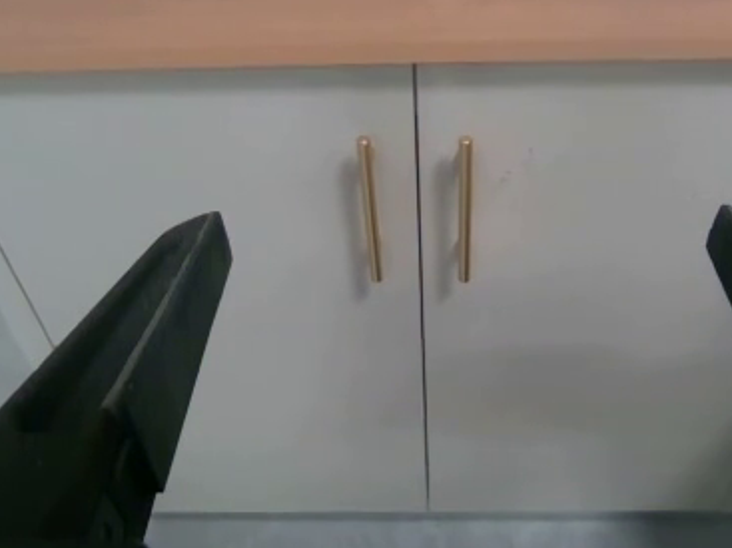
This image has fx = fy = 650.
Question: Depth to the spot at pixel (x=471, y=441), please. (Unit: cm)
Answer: 82.3 cm

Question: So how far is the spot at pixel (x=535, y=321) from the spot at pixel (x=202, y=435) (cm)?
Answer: 44.7 cm

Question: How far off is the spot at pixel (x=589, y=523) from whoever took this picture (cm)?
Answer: 101.8 cm

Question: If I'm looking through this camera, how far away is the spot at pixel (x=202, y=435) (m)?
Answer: 0.846 m

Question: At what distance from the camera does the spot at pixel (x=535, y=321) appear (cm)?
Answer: 67.0 cm

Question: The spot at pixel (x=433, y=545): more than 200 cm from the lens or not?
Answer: No

